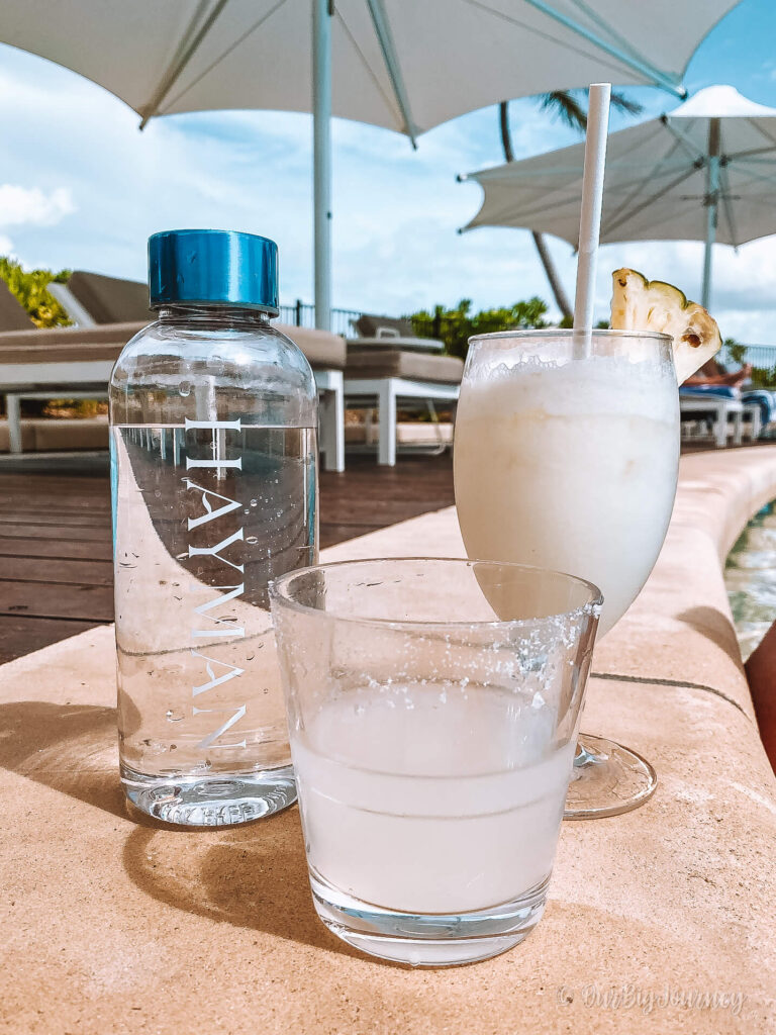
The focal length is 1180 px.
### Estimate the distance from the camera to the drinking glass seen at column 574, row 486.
Maybe 454 mm.

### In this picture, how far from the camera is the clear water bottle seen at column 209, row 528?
The camera is 434 mm from the clear water bottle seen at column 209, row 528.

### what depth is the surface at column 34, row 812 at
It's 432 mm away.

